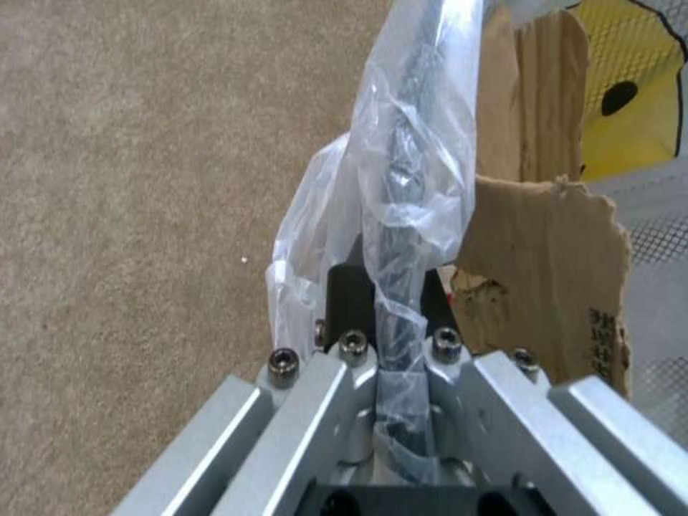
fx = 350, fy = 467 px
Input: Quick one: depth of the spot at column 72, row 468?
Output: Around 30.3 centimetres.
Input: How far off is the spot at column 34, row 99 from whoever took this picture?
Output: 39.5 centimetres.
Input: what depth is the spot at column 141, row 246 at
Output: Looks like 36.6 centimetres.
Input: Can you measure the spot at column 63, row 53 to the spot at column 34, row 99?
Output: 5.6 centimetres
Input: I'm trying to figure out if the spot at column 63, row 53 or the spot at column 85, row 490 is closer to the camera. Which?
Output: The spot at column 85, row 490 is the nearer one.
Input: distance from camera to the spot at column 247, row 259?
Output: Around 37.9 centimetres.
